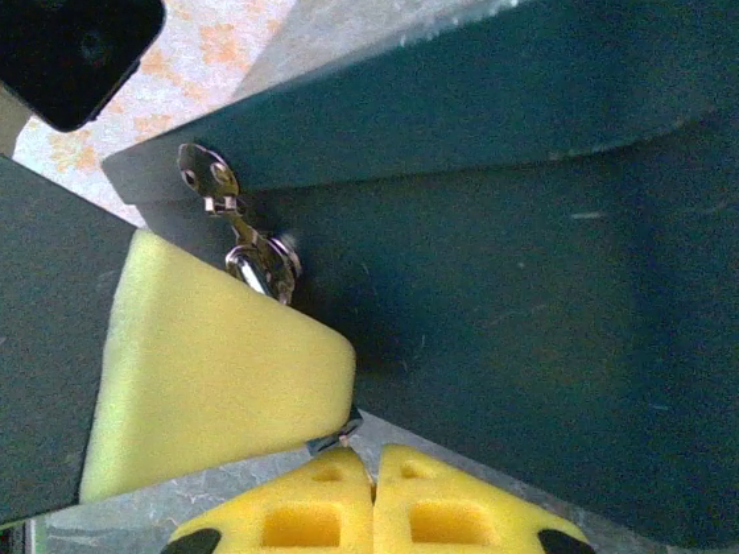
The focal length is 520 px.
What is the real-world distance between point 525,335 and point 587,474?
0.023 metres

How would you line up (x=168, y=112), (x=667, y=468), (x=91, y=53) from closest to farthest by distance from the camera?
(x=667, y=468) → (x=91, y=53) → (x=168, y=112)

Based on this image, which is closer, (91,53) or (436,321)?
(436,321)

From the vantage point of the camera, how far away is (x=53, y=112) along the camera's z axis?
0.399 ft

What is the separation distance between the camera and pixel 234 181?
9.7 centimetres

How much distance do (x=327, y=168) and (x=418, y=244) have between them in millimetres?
17

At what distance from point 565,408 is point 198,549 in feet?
0.156

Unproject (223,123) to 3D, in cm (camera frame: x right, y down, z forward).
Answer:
(-2.5, -2.7, 9.0)

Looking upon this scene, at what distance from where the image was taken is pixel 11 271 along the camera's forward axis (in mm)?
68

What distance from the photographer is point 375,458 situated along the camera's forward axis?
84mm

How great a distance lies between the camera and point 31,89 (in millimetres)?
114

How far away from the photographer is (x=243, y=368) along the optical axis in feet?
0.245

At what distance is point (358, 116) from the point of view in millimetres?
63

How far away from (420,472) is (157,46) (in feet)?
2.246

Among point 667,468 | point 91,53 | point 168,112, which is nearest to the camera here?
point 667,468

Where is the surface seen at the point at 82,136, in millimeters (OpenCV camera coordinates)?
(-339, -166, 611)

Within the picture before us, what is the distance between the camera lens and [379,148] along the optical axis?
6.3cm

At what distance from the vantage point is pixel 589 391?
0.060 meters

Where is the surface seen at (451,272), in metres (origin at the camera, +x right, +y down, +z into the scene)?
(0.011, -0.001, 0.067)

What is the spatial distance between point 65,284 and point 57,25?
76 millimetres

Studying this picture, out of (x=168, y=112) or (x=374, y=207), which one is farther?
(x=168, y=112)

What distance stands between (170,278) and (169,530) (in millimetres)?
245

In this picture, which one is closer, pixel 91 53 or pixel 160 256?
pixel 160 256
